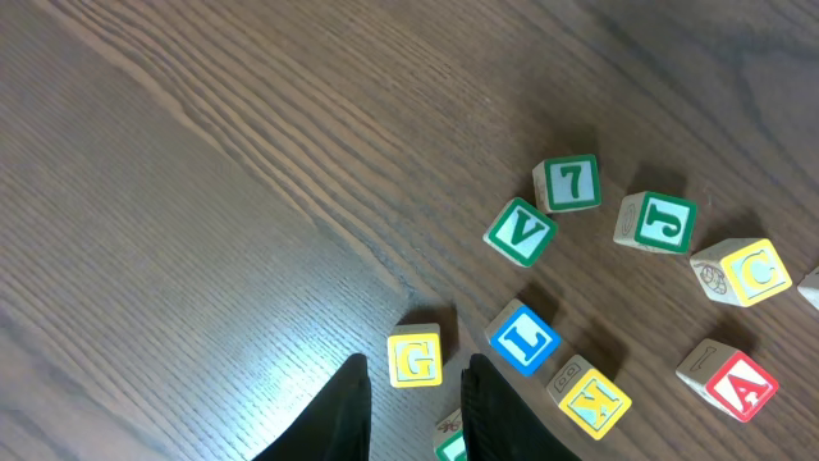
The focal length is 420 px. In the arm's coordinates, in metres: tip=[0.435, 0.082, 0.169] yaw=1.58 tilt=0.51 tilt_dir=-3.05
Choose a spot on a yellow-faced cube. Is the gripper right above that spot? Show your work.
Yellow-faced cube: pixel (413, 343)
Where the gripper would land: (423, 297)
Offset right in the picture ≈ -0.004 m
Offset up in the picture ≈ -0.024 m
Picture right, in the arm's axes = (cos(yaw), sin(yaw)) = (cos(1.58), sin(1.58)) = (-0.009, 1.000)
Picture up, in the arm's axes = (-sin(yaw), cos(yaw)) = (-1.000, -0.009)
Move = offset right × picture right + offset up × picture up = -0.004 × (-0.009, 1.000) + (-0.024) × (-1.000, -0.009) = (0.024, -0.004) m
Target = tip + move = (0.435, 0.082) + (0.024, -0.004) = (0.459, 0.078) m
Distance to move = √(0.024² + (-0.004)²) = 0.024 m
Lined up (within 0.02 m)? 0.024 ≥ 0.02, so no
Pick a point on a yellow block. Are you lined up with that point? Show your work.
Yellow block: pixel (595, 404)
Where the gripper would land: (423, 297)
Offset right in the picture ≈ 0.098 m
Offset up in the picture ≈ -0.055 m
Picture right, in the arm's axes = (cos(yaw), sin(yaw)) = (cos(1.58), sin(1.58)) = (-0.009, 1.000)
Picture up, in the arm's axes = (-sin(yaw), cos(yaw)) = (-1.000, -0.009)
Move = offset right × picture right + offset up × picture up = 0.098 × (-0.009, 1.000) + (-0.055) × (-1.000, -0.009) = (0.054, 0.098) m
Target = tip + move = (0.435, 0.082) + (0.054, 0.098) = (0.489, 0.180) m
Distance to move = √(0.054² + 0.098²) = 0.112 m
Lined up (within 0.02 m)? 0.112 ≥ 0.02, so no
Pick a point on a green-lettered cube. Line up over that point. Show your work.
Green-lettered cube: pixel (518, 236)
Where the gripper would land: (423, 297)
Offset right in the picture ≈ 0.054 m
Offset up in the picture ≈ 0.039 m
Picture right, in the arm's axes = (cos(yaw), sin(yaw)) = (cos(1.58), sin(1.58)) = (-0.009, 1.000)
Picture up, in the arm's axes = (-sin(yaw), cos(yaw)) = (-1.000, -0.009)
Move = offset right × picture right + offset up × picture up = 0.054 × (-0.009, 1.000) + 0.039 × (-1.000, -0.009) = (-0.039, 0.054) m
Target = tip + move = (0.435, 0.082) + (-0.039, 0.054) = (0.396, 0.136) m
Distance to move = √((-0.039)² + 0.054²) = 0.067 m
Already lined up (within 0.02 m)? 0.067 ≥ 0.02, so no
